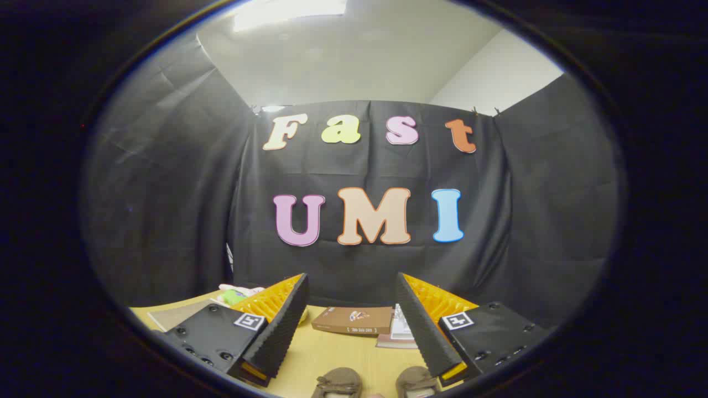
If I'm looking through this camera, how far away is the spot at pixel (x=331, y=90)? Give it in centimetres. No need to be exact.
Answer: Roughly 219 centimetres.
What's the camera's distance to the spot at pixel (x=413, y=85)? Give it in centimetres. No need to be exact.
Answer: Roughly 216 centimetres.
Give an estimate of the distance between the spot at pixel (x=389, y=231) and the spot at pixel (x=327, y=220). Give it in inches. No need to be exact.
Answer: Roughly 13 inches.
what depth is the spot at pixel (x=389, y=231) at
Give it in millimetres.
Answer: Roughly 888 millimetres.
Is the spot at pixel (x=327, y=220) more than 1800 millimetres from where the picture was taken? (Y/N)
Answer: N.
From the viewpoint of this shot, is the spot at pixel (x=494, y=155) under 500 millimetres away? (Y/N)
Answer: N.
